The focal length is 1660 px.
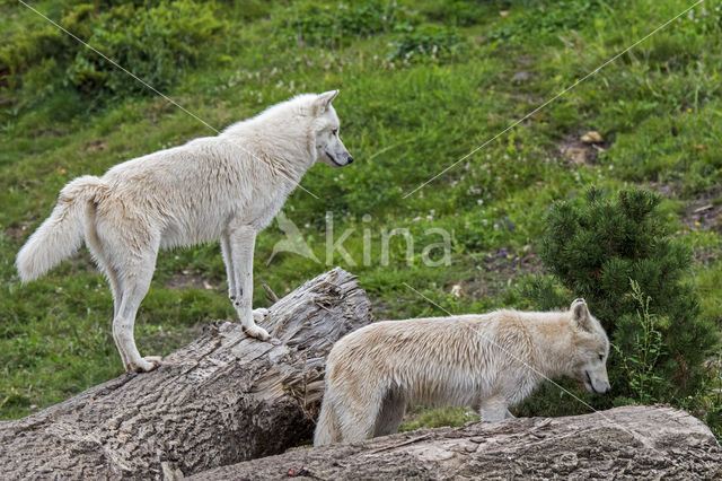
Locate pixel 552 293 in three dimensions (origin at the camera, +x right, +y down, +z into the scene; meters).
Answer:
(1.65, 0.45, 14.35)

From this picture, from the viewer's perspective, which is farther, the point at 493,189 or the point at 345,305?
the point at 493,189

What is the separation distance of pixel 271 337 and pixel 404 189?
390 inches

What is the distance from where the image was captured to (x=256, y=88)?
1090 inches

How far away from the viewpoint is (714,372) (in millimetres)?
14391

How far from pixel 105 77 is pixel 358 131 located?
558 cm

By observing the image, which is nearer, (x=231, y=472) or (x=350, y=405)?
(x=231, y=472)

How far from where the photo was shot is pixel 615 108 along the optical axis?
24.7 meters

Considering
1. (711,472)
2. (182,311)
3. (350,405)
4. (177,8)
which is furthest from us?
(177,8)

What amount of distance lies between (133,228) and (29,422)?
226 cm

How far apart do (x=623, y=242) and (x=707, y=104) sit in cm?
1059

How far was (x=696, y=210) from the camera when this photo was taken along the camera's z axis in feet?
70.0

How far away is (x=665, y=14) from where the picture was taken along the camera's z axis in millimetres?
27328

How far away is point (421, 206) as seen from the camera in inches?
909

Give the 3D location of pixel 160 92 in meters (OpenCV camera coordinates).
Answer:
(-3.45, -2.56, 28.64)

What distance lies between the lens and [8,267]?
22547 millimetres

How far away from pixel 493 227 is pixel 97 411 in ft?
35.1

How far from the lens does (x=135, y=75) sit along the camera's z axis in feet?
93.5

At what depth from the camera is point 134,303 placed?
13.1m

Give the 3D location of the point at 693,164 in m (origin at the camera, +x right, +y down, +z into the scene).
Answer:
(4.47, -1.03, 22.37)

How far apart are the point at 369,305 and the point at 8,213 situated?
11096 mm

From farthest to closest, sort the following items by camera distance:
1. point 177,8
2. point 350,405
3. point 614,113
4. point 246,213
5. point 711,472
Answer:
point 177,8
point 614,113
point 246,213
point 350,405
point 711,472

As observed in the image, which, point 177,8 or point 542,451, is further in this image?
point 177,8
